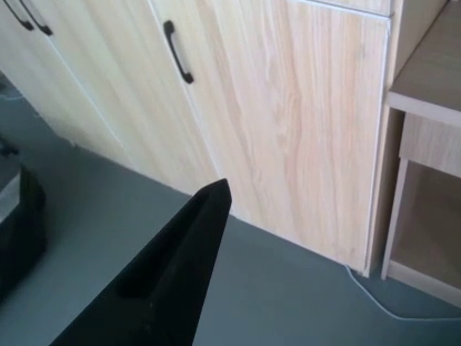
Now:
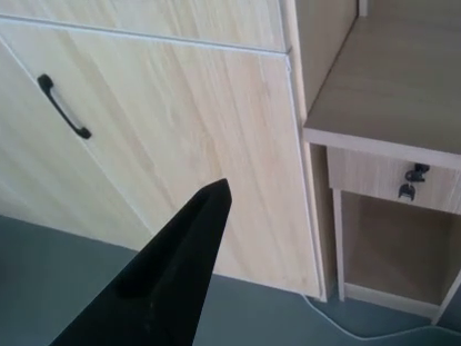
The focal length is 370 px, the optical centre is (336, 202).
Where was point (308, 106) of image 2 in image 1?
[395, 73]
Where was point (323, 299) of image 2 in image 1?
[366, 274]
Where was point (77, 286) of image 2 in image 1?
[146, 225]
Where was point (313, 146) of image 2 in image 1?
[393, 111]
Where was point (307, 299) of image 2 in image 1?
[350, 272]
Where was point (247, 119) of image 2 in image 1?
[337, 78]
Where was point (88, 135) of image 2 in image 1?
[191, 80]
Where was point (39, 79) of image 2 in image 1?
[164, 24]
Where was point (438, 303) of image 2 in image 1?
out of view
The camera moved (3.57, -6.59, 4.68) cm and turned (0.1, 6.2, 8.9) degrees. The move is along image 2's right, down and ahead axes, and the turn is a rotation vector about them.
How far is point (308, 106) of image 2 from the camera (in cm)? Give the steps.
Same point in image 1: (395, 73)
Lens distortion: small
Without the rotation = (395, 73) rotated by (-0.1, -6.2, -8.9) degrees = (334, 70)
Parallax in y = 70 - 106 = -36 px
Pixels from centre = 70 - 202 = -132 px
Depth = (focal length * move down - pixels from centre * move ahead) / parallax = (370 * (-6.59) - (-132) * 4.68) / (-36) = (-2438.3 - (-617.76)) / (-36) = -1820.54 / (-36) = 50.6 cm
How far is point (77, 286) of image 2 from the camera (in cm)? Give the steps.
Same point in image 1: (146, 225)
Lens distortion: small
Without the rotation = (146, 225) rotated by (-0.1, -6.2, -8.9) degrees = (99, 261)
Parallax in y = 261 - 286 = -25 px
Pixels from centre = 261 - 202 = 59 px
Depth = (focal length * move down - pixels from centre * move ahead) / parallax = (370 * (-6.59) - 59 * 4.68) / (-25) = (-2438.3 - 276.12) / (-25) = -2714.42 / (-25) = 108.6 cm
